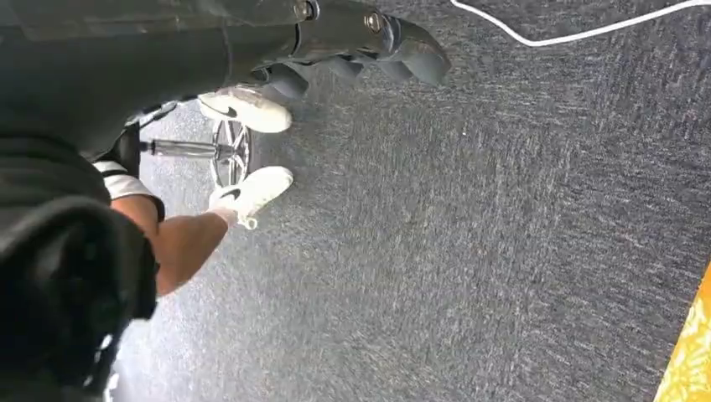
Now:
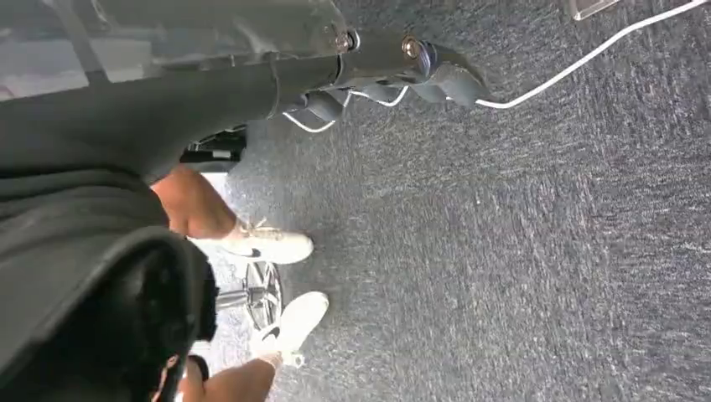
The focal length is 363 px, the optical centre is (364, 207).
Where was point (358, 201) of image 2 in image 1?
[348, 91]
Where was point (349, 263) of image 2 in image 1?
[322, 150]
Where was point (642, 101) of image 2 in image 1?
[664, 89]
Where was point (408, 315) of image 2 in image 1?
[363, 214]
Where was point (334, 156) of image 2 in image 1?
hidden
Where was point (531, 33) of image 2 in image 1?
out of view
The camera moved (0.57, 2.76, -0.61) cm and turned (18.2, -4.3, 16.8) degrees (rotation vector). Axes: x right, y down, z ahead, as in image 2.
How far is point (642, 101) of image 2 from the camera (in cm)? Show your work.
In image 1: (664, 89)
Lens distortion: small
Corrected for the turn = (664, 89) rotated by (-18.2, 4.3, -16.8) degrees = (653, 121)
Parallax in y = 121 − 101 = 20 px
Pixels from centre = 121 − 207 = -86 px
Depth = (focal length × move down − pixels from centre × move ahead) ÷ parallax = (363 × 2.76 − (-86) × (-0.61)) ÷ 20 = (1001.88 − 52.46) ÷ 20 = 949.42 ÷ 20 = 47.5 cm
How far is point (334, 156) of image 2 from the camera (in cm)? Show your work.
In image 1: hidden, so can't triangulate
Estimated depth ≈ 95.5 cm
